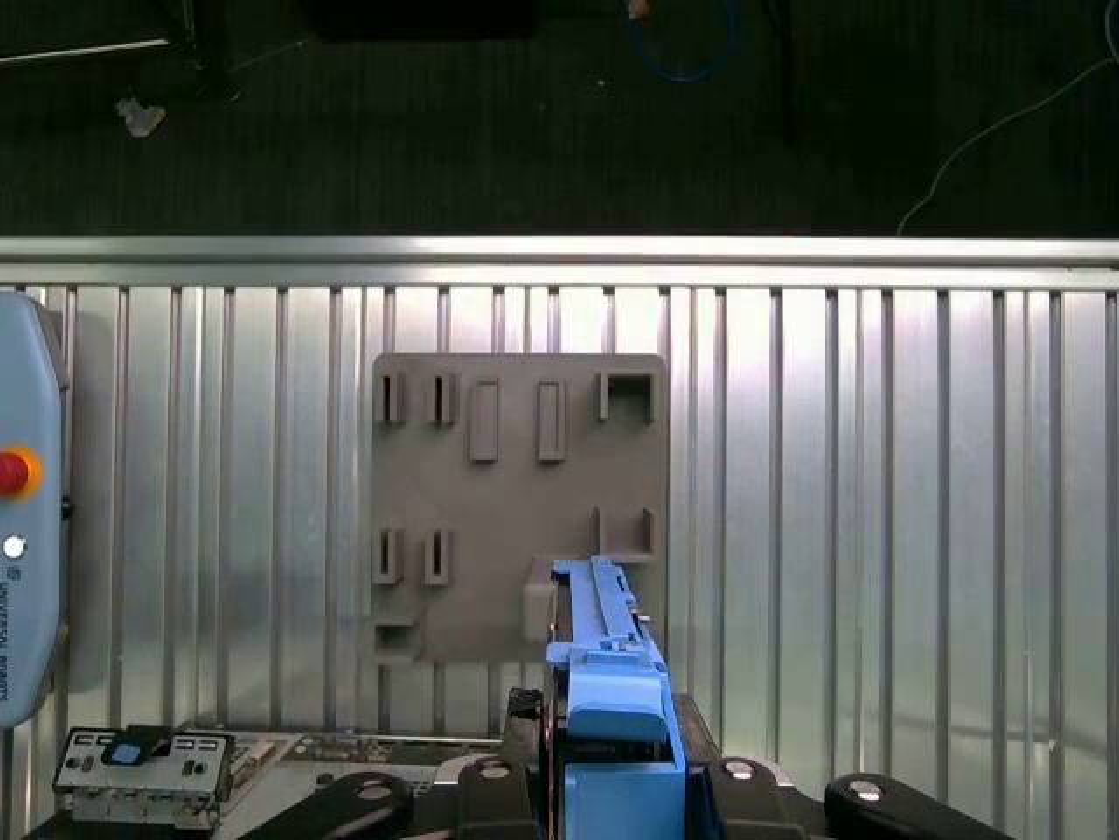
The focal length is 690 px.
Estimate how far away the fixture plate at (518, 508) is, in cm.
48.4
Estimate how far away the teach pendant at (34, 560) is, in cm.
47.0
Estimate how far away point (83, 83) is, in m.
1.353
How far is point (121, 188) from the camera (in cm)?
135.0
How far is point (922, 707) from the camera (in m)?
0.489
